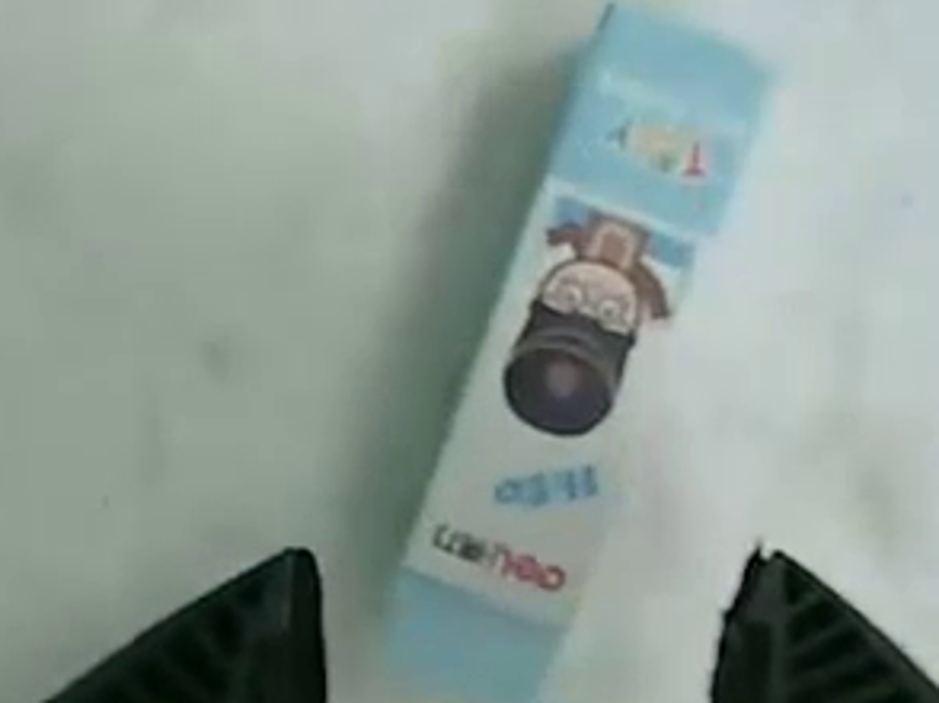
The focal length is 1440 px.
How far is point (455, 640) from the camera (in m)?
0.123
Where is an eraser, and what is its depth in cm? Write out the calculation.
Pixel: (662, 103)
Edges: (456, 693), (690, 30)
Size in pixels = sqrt((690 - 456)**2 + (693 - 30)**2) = 703 px
Real size ~ 5.9 cm
Distance from the camera = focal length * real size / size in pixels = 1440 * 5.9 / 703 = 12.1 cm
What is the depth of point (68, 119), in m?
0.151
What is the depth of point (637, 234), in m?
0.119
